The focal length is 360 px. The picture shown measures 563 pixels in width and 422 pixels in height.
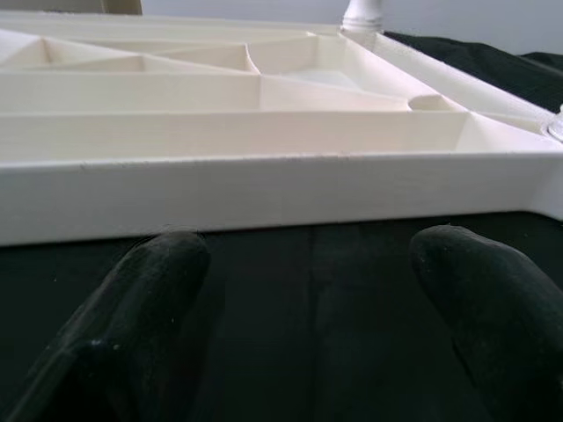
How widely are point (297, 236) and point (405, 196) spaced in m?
0.04

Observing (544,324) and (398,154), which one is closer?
(544,324)

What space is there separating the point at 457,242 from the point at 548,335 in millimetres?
30

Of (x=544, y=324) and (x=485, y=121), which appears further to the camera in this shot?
(x=485, y=121)

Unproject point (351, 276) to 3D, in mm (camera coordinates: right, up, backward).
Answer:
(24, -24, -122)

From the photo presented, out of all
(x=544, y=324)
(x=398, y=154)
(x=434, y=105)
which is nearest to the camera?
(x=544, y=324)

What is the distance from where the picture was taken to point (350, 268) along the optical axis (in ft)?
0.41

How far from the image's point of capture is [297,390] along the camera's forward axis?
9.0 centimetres

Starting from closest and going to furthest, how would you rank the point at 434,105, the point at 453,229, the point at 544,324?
the point at 544,324, the point at 453,229, the point at 434,105

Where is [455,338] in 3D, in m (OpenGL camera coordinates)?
(0.039, -0.030, -0.080)

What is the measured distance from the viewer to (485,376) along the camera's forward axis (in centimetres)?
6.8

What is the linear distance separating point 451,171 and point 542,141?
44 mm

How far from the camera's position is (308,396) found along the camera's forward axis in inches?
3.52

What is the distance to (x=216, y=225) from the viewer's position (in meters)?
0.13

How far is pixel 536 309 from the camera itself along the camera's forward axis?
6.2cm

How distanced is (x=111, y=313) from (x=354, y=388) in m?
0.06

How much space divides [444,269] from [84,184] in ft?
0.35

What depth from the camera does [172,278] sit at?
76 mm

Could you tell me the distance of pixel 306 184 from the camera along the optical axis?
13.0 cm

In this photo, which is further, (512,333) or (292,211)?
(292,211)

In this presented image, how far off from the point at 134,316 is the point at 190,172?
0.06 m

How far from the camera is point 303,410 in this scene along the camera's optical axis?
8.6 cm

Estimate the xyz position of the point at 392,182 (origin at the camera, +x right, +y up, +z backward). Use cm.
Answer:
(4.3, 0.9, -13.9)
